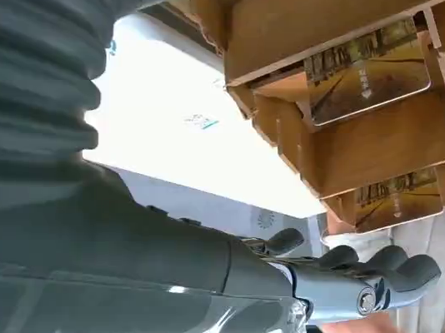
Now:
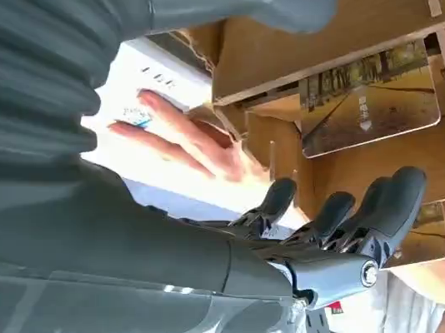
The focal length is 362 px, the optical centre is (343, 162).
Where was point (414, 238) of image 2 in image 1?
[411, 198]
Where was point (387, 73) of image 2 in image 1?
[383, 48]
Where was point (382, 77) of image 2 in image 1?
[379, 52]
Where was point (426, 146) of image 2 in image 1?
[417, 118]
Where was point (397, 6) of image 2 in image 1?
out of view
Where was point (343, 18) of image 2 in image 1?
[341, 2]
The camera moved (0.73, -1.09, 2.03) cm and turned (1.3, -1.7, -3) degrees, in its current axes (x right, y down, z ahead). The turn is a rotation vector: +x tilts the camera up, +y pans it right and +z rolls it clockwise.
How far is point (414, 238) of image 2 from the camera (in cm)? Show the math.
Match in image 1: (411, 198)
Lens distortion: small
Corrected for the turn = (411, 198) rotated by (-1.3, 1.7, 3) degrees = (420, 210)
Parallax in y = 210 - 238 = -28 px
Pixels from centre = 210 - 162 = 48 px
Depth = (focal length · move down - pixels from centre · move ahead) / parallax = (362 · (-1.09) - 48 · 2.03) / (-28) = (-394.58 - 97.44) / (-28) = -492.02 / (-28) = 17.6 cm
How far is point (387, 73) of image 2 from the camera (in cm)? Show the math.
Match in image 1: (383, 48)
Lens distortion: small
Corrected for the turn = (383, 48) rotated by (-1.3, 1.7, 3) degrees = (399, 59)
Parallax in y = 59 - 73 = -14 px
Pixels from centre = 59 - 162 = -103 px
Depth = (focal length · move down - pixels from centre · move ahead) / parallax = (362 · (-1.09) - (-103) · 2.03) / (-14) = (-394.58 - (-209.09)) / (-14) = -185.49 / (-14) = 13.2 cm
